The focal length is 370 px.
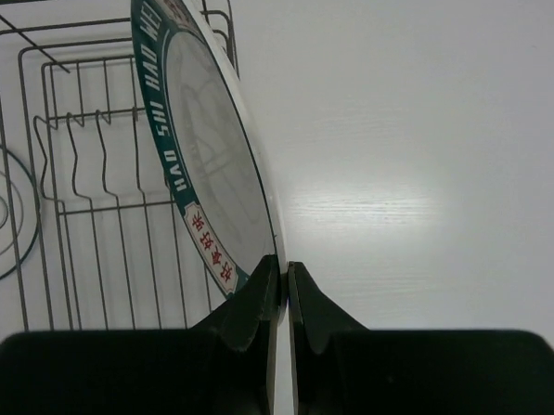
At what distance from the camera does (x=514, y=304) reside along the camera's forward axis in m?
0.443

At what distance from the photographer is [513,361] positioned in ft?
0.102

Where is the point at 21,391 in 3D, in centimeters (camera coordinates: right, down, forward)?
(-2.1, 1.5, 3.1)

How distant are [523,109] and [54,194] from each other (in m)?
0.582

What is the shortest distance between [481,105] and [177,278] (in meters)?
0.429

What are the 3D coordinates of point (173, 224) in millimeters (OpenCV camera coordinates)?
(-123, 20, 439)

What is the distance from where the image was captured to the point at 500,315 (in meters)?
0.443

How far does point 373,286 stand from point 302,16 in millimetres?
341

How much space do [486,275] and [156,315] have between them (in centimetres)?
40.9

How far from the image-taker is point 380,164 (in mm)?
443

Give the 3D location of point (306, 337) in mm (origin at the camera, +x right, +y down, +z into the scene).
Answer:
(6, 27, 74)

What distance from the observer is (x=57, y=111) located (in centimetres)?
44.1

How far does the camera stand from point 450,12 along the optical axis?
0.446 meters

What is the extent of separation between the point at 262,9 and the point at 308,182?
0.713ft

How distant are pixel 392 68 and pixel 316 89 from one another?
97 mm

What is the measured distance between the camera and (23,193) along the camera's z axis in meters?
0.439

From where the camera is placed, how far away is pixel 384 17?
44.6 cm

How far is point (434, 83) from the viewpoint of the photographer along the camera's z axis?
1.459ft
